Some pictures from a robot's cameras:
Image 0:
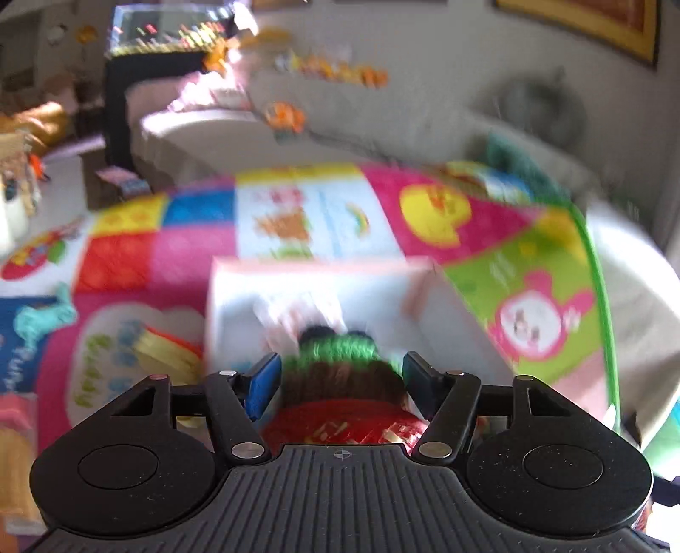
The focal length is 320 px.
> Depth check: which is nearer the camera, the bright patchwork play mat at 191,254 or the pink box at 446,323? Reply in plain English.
Comparing the bright patchwork play mat at 191,254 and the pink box at 446,323, the smaller distance from the camera belongs to the pink box.
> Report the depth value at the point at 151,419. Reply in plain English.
The z-distance from the camera to the point at 151,419 is 0.064 m.
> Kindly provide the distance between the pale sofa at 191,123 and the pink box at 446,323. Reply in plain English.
The Euclidean distance from the pale sofa at 191,123 to the pink box at 446,323 measures 1.434 m.
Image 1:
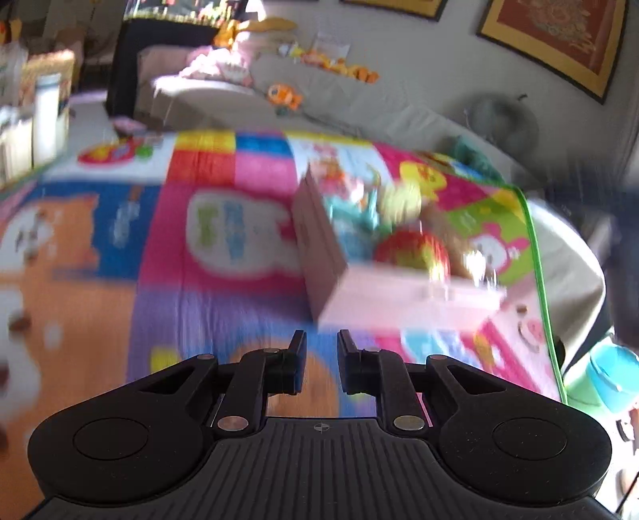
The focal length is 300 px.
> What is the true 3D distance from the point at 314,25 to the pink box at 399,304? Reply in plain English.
Taking depth into account, the point at 314,25 and the pink box at 399,304 are 2.028 m apart.
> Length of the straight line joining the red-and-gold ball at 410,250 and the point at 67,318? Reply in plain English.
The estimated distance from the point at 67,318 to the red-and-gold ball at 410,250 is 0.272 m.
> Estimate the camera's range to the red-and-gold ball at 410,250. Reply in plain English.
The red-and-gold ball at 410,250 lies at roughly 0.243 m from the camera.
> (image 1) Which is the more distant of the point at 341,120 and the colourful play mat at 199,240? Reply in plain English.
Seen from the camera, of the point at 341,120 and the colourful play mat at 199,240 the further one is the point at 341,120.
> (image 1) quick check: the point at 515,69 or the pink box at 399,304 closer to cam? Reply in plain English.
The nearer to the camera, of the point at 515,69 and the pink box at 399,304, is the pink box at 399,304.
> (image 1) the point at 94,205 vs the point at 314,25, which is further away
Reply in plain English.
As for the point at 94,205 and the point at 314,25, the farther away is the point at 314,25.
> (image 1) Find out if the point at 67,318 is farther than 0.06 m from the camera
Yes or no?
Yes.
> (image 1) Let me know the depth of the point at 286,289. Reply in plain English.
The camera is separated from the point at 286,289 by 0.263 m.
